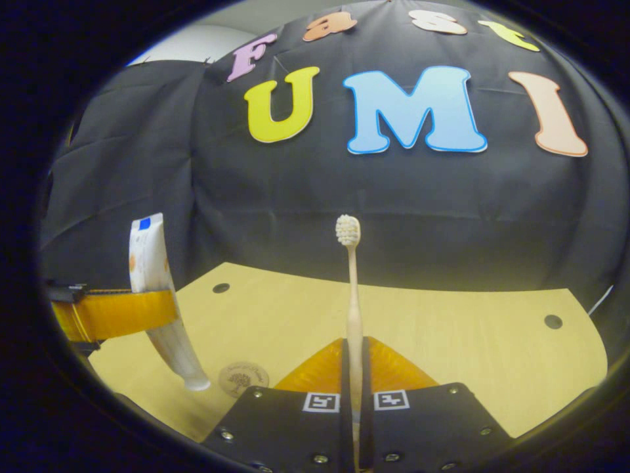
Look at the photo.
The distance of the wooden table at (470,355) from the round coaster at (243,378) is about 38.3 cm.
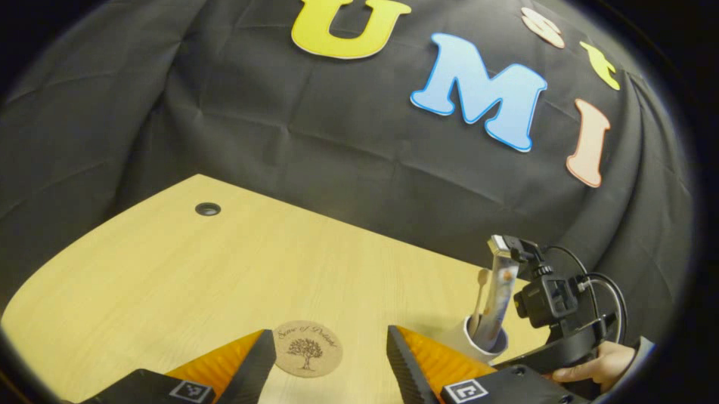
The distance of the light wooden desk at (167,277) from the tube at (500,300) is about 48.5 cm.
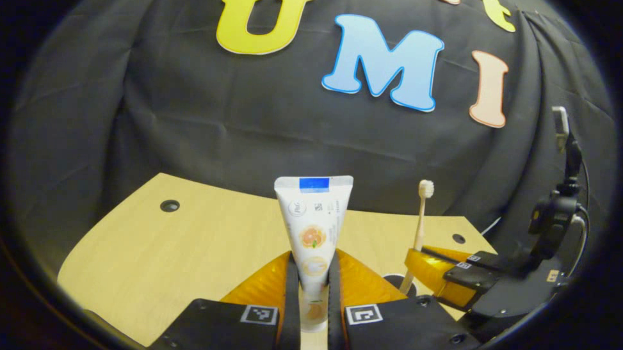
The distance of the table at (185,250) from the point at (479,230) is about 130.8 cm.
